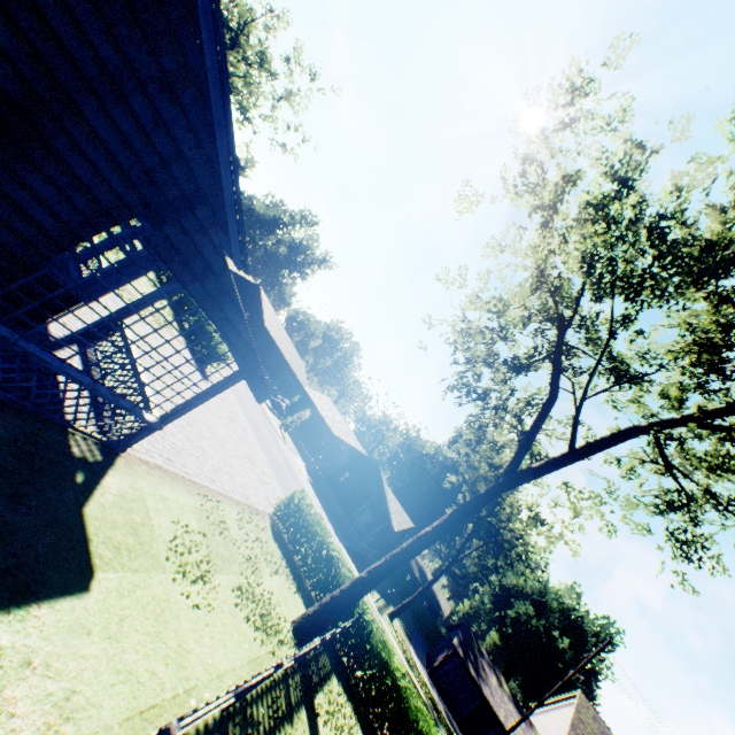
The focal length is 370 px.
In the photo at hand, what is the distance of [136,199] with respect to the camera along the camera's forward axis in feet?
16.6

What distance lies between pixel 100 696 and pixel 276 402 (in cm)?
4053

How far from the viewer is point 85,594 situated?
540 cm

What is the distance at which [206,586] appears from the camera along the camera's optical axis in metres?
8.46

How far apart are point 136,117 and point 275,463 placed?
22.7 metres

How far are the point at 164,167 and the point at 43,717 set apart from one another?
665cm

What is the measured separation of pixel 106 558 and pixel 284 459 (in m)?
23.5

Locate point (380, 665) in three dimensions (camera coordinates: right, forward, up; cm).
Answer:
(51, 1420, -1152)

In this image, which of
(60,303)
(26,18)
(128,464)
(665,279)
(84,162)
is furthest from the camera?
(665,279)

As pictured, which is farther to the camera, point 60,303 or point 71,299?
point 71,299

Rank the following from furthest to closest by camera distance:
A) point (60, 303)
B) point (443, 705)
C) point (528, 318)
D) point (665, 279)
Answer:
point (443, 705) > point (528, 318) > point (665, 279) > point (60, 303)

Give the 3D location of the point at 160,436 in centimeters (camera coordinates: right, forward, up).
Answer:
(-609, 1080, -204)

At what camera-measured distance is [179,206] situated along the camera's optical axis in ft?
19.5

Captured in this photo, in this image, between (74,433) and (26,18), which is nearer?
(26,18)

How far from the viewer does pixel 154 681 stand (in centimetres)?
562

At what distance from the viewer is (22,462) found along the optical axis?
5.73 meters

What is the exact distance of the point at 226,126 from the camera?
178 inches

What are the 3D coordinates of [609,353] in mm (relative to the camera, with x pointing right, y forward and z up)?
(9728, 14789, 578)

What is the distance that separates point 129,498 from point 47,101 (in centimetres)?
692

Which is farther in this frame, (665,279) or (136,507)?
(665,279)

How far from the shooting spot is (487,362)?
55.6 ft

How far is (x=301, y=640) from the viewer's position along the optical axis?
11.3 meters

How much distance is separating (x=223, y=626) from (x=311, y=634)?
438 centimetres
